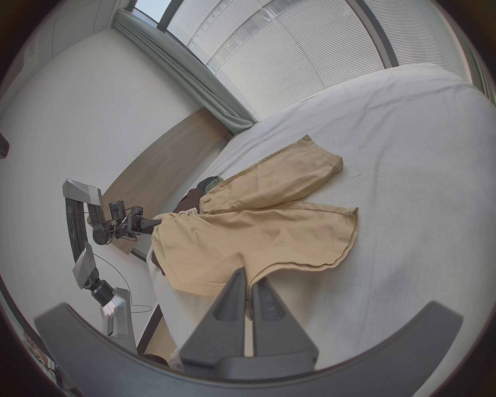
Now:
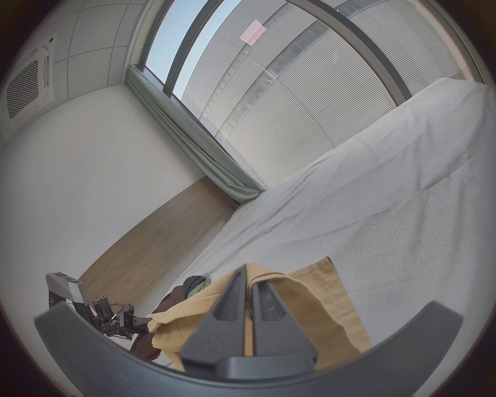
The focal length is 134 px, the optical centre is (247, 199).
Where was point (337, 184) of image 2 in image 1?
[318, 108]
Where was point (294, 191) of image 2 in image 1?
[286, 116]
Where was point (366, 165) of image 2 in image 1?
[340, 98]
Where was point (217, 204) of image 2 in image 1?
[214, 133]
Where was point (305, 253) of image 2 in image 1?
[294, 139]
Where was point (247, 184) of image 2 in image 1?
[241, 114]
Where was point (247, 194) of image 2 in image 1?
[241, 124]
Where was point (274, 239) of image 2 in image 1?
[272, 140]
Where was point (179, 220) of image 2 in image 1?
[181, 146]
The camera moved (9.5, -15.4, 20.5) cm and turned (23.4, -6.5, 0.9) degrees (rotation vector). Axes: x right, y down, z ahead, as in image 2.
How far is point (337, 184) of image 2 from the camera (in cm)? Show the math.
In image 1: (318, 108)
Lens distortion: too large to triangulate
Depth: about 40.0 cm
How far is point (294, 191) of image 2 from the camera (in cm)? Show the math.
In image 1: (286, 116)
Lens distortion: too large to triangulate
Depth: about 64.7 cm
